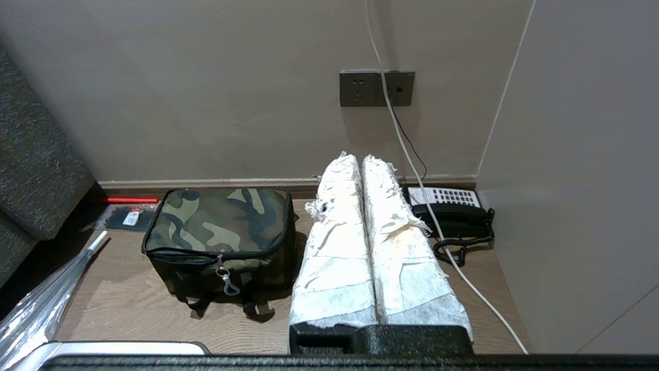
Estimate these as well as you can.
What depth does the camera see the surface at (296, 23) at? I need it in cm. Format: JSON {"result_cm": 70.2}
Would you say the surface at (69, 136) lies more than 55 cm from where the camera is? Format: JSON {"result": true}
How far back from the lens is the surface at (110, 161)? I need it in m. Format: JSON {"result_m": 0.976}
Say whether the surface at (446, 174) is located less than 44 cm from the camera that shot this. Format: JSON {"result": false}
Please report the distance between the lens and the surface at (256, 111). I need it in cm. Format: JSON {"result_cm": 85.0}
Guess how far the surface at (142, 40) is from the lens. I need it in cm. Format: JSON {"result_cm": 73.3}
